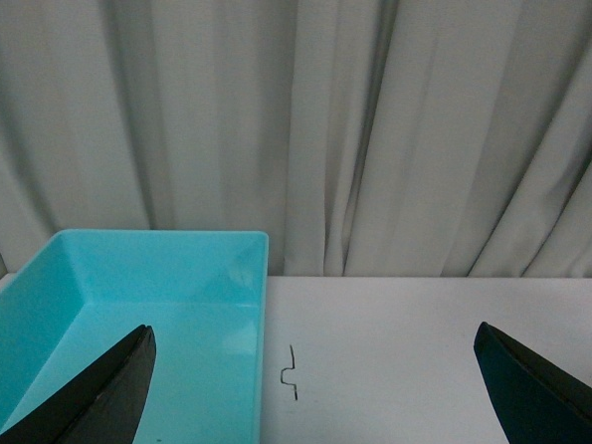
> Please say if the turquoise bin at (165, 236) is on the left or right of the tool. Answer in a sentence.
Pretty sure it's left.
> how far to the thin dark squiggle at (293, 362) from the fingertips
A rough figure will do. Tell me briefly.
Around 0.34 m, I'd say.
> What's the z-distance of the turquoise bin at (165, 236) from the camera? A rough figure will do. Tell me briefly.
Approximately 0.45 m.
